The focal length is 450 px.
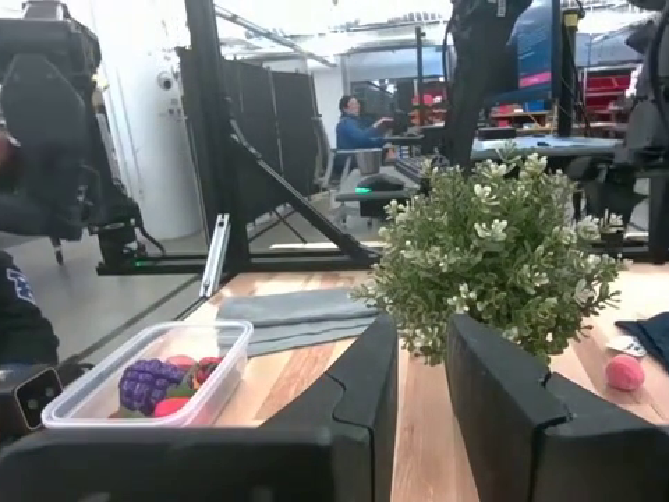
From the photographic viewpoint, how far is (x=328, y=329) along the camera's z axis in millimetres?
567

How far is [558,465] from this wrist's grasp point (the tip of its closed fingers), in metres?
0.05

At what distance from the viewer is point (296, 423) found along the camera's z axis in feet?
0.20

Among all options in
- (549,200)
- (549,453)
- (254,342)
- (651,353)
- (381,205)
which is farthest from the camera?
(381,205)

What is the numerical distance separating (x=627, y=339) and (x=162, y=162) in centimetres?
428.4

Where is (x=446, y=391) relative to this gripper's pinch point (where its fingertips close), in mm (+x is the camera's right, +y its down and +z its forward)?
(84, 112, 309)

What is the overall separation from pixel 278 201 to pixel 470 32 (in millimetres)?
430

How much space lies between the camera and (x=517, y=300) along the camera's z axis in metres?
0.28

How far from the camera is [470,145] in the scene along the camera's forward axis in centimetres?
66.1

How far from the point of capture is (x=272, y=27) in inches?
164.74

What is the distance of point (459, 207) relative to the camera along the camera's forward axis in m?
0.30

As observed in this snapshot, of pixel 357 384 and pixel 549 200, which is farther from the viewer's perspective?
pixel 549 200

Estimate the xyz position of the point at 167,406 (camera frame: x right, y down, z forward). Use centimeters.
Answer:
(-13.5, 12.7, 38.1)

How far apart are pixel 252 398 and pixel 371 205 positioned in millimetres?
753

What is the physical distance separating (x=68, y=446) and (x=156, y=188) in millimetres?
4508

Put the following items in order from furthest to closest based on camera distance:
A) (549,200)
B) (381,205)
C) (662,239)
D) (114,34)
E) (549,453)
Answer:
(114,34), (381,205), (662,239), (549,200), (549,453)

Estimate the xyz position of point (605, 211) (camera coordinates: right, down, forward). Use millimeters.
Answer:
(260, -38, 412)

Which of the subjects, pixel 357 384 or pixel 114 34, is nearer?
pixel 357 384

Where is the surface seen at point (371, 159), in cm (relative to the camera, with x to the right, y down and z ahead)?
(12.9, -31.1, 155.0)

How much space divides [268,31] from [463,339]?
462.0 cm

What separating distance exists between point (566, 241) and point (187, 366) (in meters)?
0.34

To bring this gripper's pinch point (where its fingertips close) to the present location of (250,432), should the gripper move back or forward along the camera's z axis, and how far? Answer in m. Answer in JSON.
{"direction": "back", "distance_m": 0.071}

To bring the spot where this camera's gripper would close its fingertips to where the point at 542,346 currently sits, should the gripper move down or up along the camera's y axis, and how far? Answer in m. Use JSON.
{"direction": "down", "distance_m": 0.041}

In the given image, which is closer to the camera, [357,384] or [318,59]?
[357,384]

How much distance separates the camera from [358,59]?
4047 mm

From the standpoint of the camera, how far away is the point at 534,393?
6.6 cm

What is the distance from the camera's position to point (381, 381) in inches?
2.82
